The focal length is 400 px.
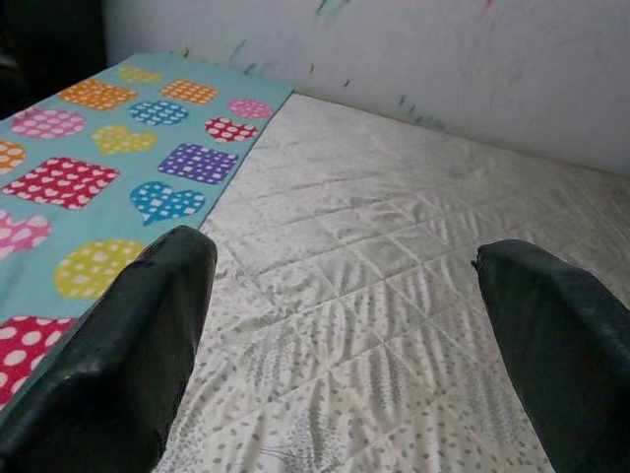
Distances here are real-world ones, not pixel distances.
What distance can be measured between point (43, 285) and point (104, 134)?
1.404 ft

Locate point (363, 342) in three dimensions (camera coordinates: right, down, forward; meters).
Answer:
(0.063, 0.147, 0.559)

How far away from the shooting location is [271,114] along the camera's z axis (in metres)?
1.10

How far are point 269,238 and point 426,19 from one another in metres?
0.87

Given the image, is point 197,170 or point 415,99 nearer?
point 197,170

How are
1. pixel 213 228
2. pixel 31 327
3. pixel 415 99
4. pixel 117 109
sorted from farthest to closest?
pixel 415 99
pixel 117 109
pixel 213 228
pixel 31 327

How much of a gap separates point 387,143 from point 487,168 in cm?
29.6

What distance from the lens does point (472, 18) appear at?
1.14 meters

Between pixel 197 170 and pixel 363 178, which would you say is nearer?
pixel 197 170

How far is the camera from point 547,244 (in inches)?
34.84

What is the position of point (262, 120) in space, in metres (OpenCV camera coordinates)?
(-0.145, -0.301, 1.054)

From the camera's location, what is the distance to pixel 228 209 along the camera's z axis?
0.74 m

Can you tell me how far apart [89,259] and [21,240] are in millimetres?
101

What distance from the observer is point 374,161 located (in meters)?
1.02

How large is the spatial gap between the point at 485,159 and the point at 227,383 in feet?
3.38

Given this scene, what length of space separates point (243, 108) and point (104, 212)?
1.778 ft

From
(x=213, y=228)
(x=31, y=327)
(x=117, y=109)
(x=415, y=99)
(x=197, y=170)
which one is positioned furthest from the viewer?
(x=415, y=99)

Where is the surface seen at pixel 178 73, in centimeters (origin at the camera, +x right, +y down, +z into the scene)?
(-40.2, -46.8, 115.9)

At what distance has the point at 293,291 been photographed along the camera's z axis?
1.994ft

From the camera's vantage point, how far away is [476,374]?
1.822 ft

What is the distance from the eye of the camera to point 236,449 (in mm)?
418

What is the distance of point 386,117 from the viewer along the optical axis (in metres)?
1.29

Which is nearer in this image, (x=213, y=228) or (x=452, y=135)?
(x=213, y=228)
